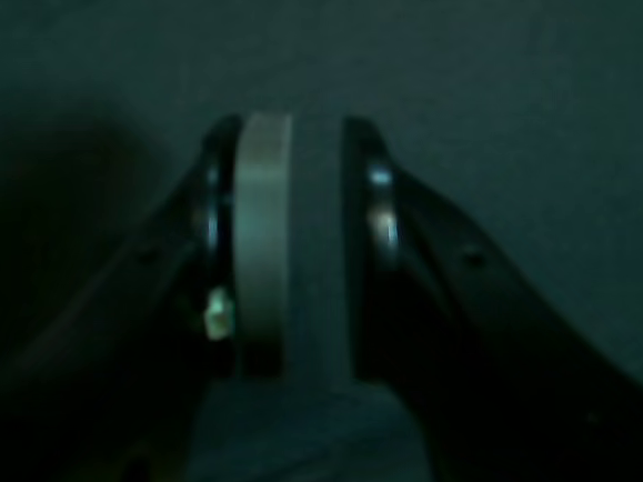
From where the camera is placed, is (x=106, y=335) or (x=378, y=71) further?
(x=378, y=71)

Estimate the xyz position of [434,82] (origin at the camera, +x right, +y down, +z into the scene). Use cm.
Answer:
(3.7, -5.3, 20.1)

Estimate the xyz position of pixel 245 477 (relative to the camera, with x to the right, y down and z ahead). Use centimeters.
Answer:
(-2.8, 8.6, 22.6)

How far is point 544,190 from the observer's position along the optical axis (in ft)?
0.713

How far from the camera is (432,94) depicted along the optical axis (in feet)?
0.662

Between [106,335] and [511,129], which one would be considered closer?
[106,335]

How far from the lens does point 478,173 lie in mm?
212

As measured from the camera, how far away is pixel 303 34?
190mm

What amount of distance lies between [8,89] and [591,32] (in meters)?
0.190

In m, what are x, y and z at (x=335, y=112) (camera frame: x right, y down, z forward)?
(0.005, -0.042, 0.198)

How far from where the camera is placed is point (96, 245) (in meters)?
0.196

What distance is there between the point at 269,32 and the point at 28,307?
0.118 m

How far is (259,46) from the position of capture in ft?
0.619

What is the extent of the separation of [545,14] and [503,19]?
0.015 meters

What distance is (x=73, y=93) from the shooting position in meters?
0.183

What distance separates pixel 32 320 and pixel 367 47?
5.54 inches

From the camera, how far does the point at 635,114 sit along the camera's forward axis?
216 millimetres

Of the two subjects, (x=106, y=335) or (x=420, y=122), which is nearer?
(x=106, y=335)

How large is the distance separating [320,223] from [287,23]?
66mm

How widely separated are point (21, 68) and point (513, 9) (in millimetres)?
157

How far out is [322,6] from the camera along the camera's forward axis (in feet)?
0.619
